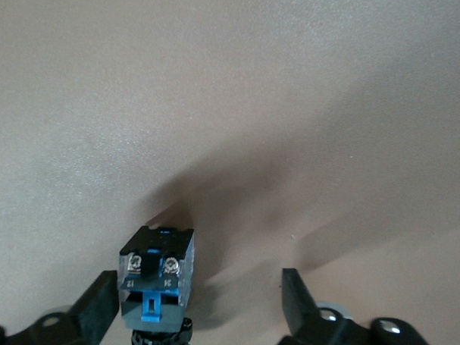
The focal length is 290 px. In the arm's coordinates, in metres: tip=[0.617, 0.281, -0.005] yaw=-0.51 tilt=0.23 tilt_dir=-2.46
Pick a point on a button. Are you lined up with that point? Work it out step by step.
Button: at (151, 305)
Spot straight below the gripper: (201, 275)
Gap right in the image ≈ -0.018 m
Gap up in the image ≈ 0.011 m (measured in the arm's xy plane; from this camera angle, the point appears below the landing spot)
Image right, in the arm's axes = (cos(yaw), sin(yaw)) = (cos(-0.51), sin(-0.51)) = (0.873, -0.488)
Image up, in the arm's axes = (-sin(yaw), cos(yaw)) = (0.488, 0.873)
Move = gap right · image right + gap up · image up = -0.018 · (0.873, -0.488) + 0.011 · (0.488, 0.873) = (-0.010, 0.018) m
Target = tip + move = (0.617, 0.281) + (-0.010, 0.018) = (0.607, 0.299) m
Length of the move = √((-0.010)² + 0.018²) = 0.021 m
Lined up (within 0.02 m)? 0.021 ≥ 0.02, so no
